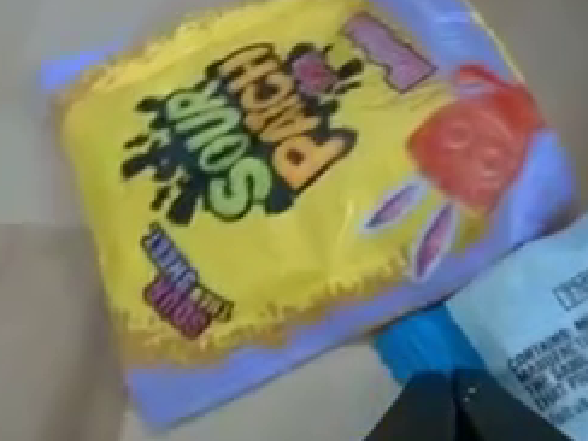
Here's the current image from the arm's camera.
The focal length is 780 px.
Question: What's the distance to the spot at (x=565, y=324) from the camera position? In cm, please. Round it. Spell it out.
Answer: Ten centimetres

Question: Estimate the distance from the camera to the spot at (x=572, y=386). In cm, please. Round it. Spell it out.
Answer: Ten centimetres

Question: Please report the distance between the lens and the spot at (x=504, y=374). In cm, please. Round it. Spell it out.
Answer: Ten centimetres

